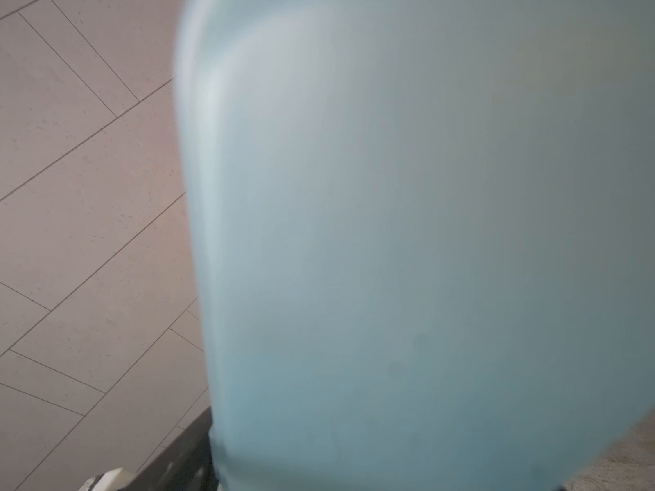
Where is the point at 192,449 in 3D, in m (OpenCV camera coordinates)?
(-0.032, 0.045, 0.065)

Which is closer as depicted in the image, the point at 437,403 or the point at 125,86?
the point at 437,403

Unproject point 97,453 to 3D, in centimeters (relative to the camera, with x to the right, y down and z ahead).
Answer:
(-38.3, 32.5, 46.3)

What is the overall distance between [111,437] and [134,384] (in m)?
0.09

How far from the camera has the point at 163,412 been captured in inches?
20.01

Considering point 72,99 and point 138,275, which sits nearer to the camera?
point 72,99

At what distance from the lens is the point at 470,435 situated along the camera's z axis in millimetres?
64

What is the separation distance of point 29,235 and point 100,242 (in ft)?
0.23

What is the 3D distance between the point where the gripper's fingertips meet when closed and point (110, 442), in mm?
589

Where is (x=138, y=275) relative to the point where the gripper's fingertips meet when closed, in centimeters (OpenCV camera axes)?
(-30.9, -0.9, 36.8)

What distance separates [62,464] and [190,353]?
0.23 metres

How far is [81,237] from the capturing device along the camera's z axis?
1.368ft

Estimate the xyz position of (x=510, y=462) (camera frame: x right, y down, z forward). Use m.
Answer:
(0.046, 0.050, 0.064)

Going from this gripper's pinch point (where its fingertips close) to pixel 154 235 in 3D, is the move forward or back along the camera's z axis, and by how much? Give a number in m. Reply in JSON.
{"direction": "forward", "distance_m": 0.373}

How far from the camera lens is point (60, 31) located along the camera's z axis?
383mm

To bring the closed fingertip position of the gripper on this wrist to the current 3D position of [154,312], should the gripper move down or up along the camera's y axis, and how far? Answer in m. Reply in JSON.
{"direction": "down", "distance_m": 0.051}

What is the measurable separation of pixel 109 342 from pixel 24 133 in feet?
0.94

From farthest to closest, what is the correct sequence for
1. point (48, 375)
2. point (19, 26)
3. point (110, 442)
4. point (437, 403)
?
1. point (110, 442)
2. point (48, 375)
3. point (19, 26)
4. point (437, 403)

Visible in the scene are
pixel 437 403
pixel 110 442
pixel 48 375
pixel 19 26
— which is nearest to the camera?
pixel 437 403

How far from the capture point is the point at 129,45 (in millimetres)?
422

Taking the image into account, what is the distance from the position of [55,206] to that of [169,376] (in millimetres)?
303

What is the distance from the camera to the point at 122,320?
455 mm

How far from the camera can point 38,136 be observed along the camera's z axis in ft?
1.25

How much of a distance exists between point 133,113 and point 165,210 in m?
0.14

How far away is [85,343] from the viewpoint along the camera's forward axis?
435mm

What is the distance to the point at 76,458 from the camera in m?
0.45

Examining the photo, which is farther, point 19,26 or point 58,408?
point 58,408
